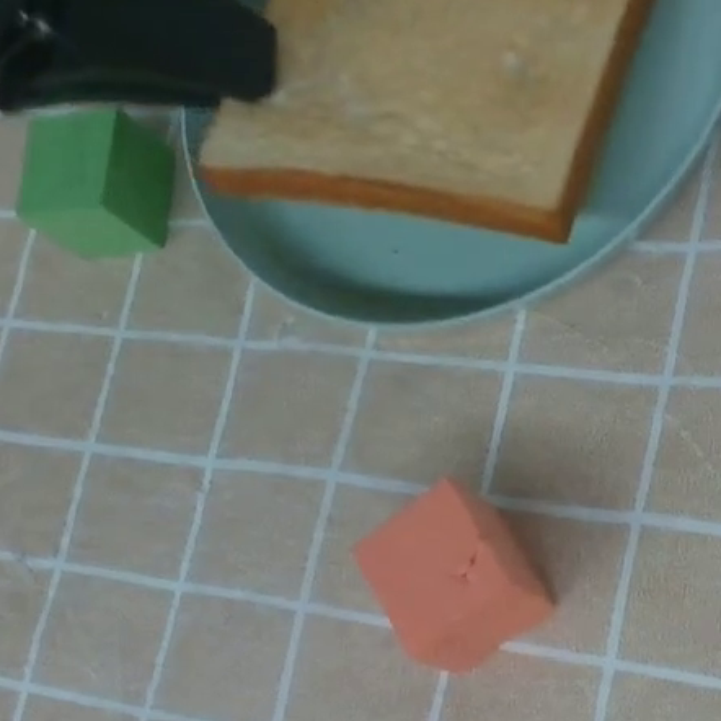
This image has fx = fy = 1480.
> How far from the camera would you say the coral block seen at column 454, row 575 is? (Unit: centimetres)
Around 38.5 centimetres
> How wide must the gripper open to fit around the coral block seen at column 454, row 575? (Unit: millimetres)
Around 41 millimetres
